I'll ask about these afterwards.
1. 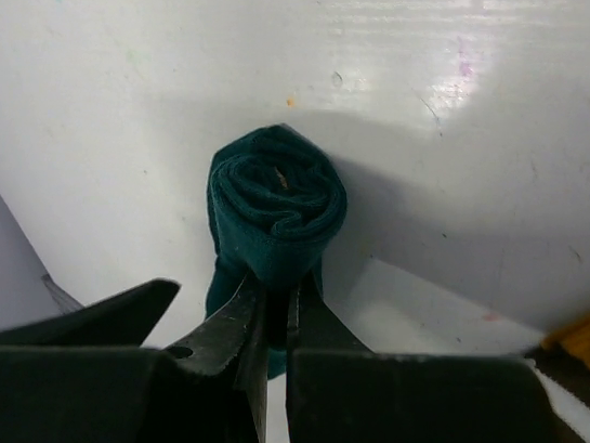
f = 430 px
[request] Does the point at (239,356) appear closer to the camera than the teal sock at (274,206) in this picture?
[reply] Yes
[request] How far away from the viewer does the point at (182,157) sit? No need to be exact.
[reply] 200 millimeters
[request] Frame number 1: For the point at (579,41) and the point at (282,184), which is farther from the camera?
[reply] The point at (282,184)
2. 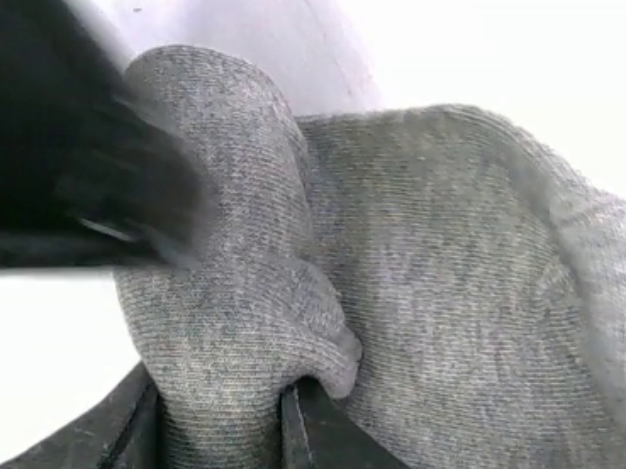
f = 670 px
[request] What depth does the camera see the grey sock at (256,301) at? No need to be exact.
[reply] 110 millimeters
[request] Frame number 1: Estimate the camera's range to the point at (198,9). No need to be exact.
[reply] 143 millimeters
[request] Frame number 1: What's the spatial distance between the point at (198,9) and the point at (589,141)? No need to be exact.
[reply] 122 millimeters
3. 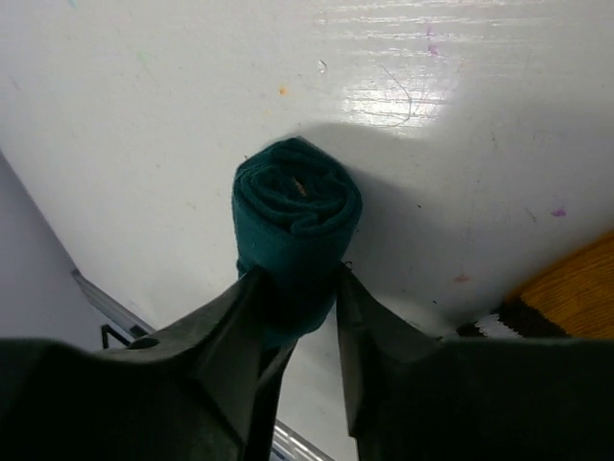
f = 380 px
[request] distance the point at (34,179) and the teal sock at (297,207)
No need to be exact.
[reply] 474 millimeters
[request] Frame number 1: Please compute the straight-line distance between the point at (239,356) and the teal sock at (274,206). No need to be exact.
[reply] 71 millimeters
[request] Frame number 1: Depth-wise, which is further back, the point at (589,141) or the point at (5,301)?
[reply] The point at (5,301)
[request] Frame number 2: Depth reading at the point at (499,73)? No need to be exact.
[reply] 141 millimeters
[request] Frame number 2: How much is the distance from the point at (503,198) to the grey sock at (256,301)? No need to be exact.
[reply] 49 millimeters
